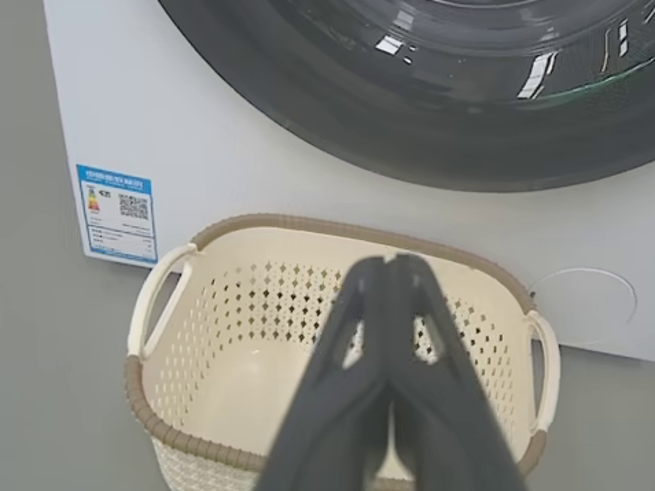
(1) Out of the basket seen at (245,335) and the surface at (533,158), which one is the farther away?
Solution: basket seen at (245,335)
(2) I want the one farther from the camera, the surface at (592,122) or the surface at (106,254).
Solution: surface at (106,254)
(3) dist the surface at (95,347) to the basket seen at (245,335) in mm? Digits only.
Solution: 128
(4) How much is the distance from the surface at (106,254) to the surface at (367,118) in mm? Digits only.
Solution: 324
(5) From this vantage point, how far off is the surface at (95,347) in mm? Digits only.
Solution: 620
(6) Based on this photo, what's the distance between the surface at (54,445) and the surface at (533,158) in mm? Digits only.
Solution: 418
